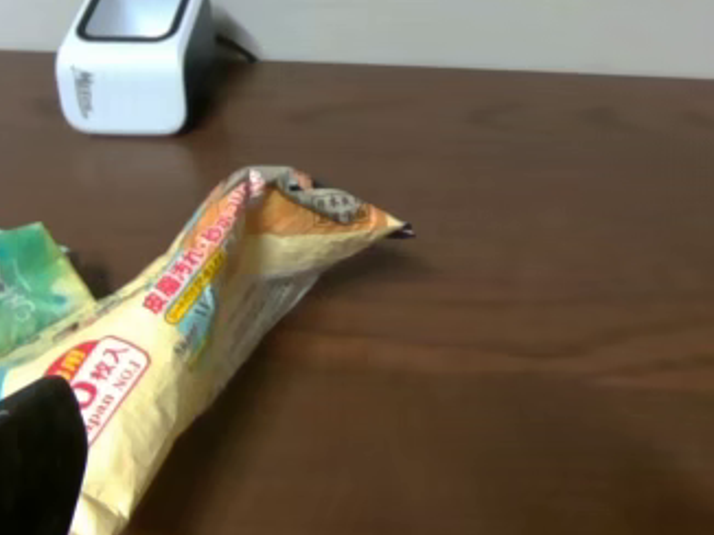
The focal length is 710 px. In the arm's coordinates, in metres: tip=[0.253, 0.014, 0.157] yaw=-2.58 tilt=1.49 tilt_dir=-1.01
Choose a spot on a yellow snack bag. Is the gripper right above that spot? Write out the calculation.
Yellow snack bag: pixel (154, 354)
Spot straight below the gripper: below the picture
Gap right in the picture ≈ -0.091 m
Gap up in the picture ≈ 0.109 m
Picture right, in the arm's axes = (cos(yaw), sin(yaw)) = (cos(-2.58), sin(-2.58)) = (-0.846, -0.533)
Picture up, in the arm's axes = (-sin(yaw), cos(yaw)) = (0.533, -0.846)
Move = gap right × picture right + gap up × picture up = -0.091 × (-0.846, -0.533) + 0.109 × (0.533, -0.846) = (0.135, -0.044) m
New position = tip + move = (0.253, 0.014) + (0.135, -0.044) = (0.388, -0.030) m
Length of the move = √(0.135² + (-0.044)²) = 0.142 m
Lined up (within 0.02 m)? 0.142 ≥ 0.02, so no
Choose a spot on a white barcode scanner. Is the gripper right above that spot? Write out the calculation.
White barcode scanner: pixel (139, 42)
Spot straight below the gripper: below the picture
Gap right in the picture ≈ -0.198 m
Gap up in the picture ≈ 0.393 m
Picture right, in the arm's axes = (cos(yaw), sin(yaw)) = (cos(-2.58), sin(-2.58)) = (-0.846, -0.533)
Picture up, in the arm's axes = (-sin(yaw), cos(yaw)) = (0.533, -0.846)
Move = gap right × picture right + gap up × picture up = -0.198 × (-0.846, -0.533) + 0.393 × (0.533, -0.846) = (0.377, -0.227) m
New position = tip + move = (0.253, 0.014) + (0.377, -0.227) = (0.630, -0.213) m
Length of the move = √(0.377² + (-0.227)²) = 0.440 m
Lined up (within 0.02 m)? 0.440 ≥ 0.02, so no
